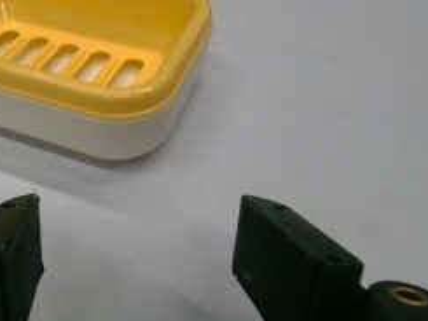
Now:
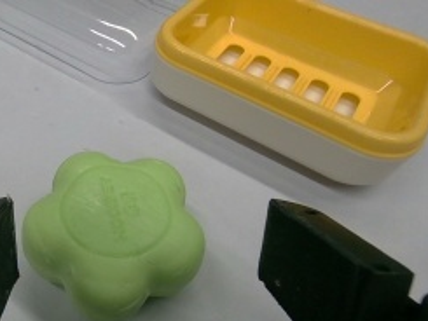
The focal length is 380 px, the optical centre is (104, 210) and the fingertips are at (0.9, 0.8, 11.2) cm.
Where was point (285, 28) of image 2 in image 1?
[57, 2]
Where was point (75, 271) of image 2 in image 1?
out of view
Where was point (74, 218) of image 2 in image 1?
out of view
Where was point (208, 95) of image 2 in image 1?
out of view
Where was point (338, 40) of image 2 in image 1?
[109, 5]
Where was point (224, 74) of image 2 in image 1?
out of view
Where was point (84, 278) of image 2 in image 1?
out of view
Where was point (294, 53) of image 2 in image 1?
[73, 28]
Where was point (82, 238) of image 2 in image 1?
out of view
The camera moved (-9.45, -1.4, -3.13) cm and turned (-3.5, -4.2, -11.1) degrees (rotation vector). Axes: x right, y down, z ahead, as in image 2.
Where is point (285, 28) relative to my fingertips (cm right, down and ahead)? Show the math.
In image 1: (57, 2)
Lens distortion: small
Corrected for the turn = (57, 2) rotated by (3.5, 4.2, 11.1) degrees = (128, -31)
Parallax in x = 128 − 285 = -157 px
Pixels from centre = 128 − 104 = 24 px
Depth = (focal length × move right − pixels from centre × move ahead) / parallax = (380 × (-9.45) − 24 × (-3.13)) / (-157) = (-3591 − (-75.12)) / (-157) = -3515.88 / (-157) = 22.4 cm
Right of the camera ≈ 10.8 cm
Down from the camera ≈ -10.9 cm
From the fingertips = (right, down, depth) − fingertips = (10.8, -10.9, 22.4) − (0.9, 0.8, 11.2) = (9.9, -11.7, 11.2) cm
Would closing now pinch that exact spot? no
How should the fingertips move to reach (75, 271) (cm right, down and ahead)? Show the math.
In image 1: out of view, so can't triangulate
Estimated depth ≈ 12.2 cm
Right of the camera = (x − centre x) × depth / focal length = (75 − 104) × 12.2 / 380 = -0.9 cm
Down from the camera = (y − centre y) × depth / focal length = (271 − 210) × 12.2 / 380 = 2.0 cm
From the fingertips = (right, down, depth) − fingertips = (-0.9, 2.0, 12.2) − (0.9, 0.8, 11.2) = (-1.8, 1.2, 1.0) cm
Would closing now pinch that exact spot? maybe
